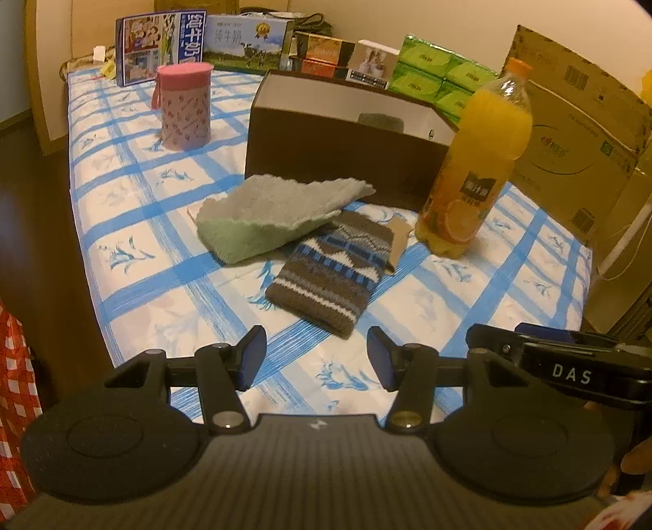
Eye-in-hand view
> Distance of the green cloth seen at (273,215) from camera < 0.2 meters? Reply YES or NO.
NO
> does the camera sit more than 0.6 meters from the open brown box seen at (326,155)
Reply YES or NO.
NO
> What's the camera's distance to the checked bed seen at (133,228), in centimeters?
approx. 31.0 centimeters
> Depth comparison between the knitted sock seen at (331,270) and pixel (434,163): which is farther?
pixel (434,163)
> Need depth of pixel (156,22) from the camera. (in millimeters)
approx. 580 millimeters
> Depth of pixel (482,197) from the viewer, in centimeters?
approx. 32.3 centimeters
